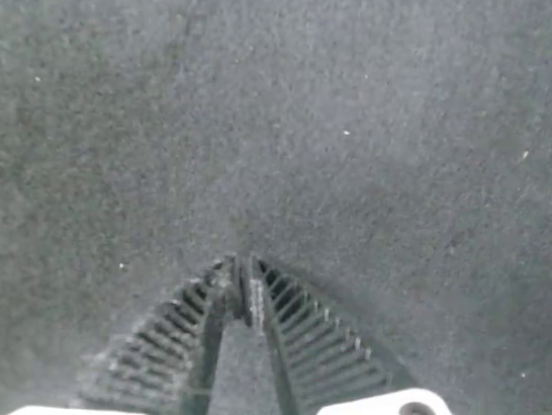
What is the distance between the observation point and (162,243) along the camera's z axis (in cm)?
12.6

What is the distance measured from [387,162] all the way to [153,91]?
2.53 inches

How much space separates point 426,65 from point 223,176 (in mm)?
60

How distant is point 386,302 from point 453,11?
79mm

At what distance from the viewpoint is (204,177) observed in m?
0.123

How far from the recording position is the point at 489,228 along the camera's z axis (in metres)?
0.128

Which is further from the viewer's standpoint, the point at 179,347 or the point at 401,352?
the point at 401,352

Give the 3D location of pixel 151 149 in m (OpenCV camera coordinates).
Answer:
(-0.033, -0.015, 0.121)

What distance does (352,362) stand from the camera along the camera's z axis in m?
0.089

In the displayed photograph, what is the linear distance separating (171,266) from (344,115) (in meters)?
0.062

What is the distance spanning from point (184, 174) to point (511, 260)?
94mm

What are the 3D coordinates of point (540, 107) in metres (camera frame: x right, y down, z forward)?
(0.070, -0.026, 0.122)

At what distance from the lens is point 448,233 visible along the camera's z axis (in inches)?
5.02

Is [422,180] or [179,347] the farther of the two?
[422,180]

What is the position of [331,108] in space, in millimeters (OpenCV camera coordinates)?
(14, -26, 120)

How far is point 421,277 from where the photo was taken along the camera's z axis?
130 millimetres

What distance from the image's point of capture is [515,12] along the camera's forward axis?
117 millimetres

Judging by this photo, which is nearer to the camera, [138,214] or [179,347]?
[179,347]

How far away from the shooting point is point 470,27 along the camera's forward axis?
0.117 metres

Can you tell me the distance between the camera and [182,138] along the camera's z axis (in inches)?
4.75

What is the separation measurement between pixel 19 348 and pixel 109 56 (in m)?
0.085
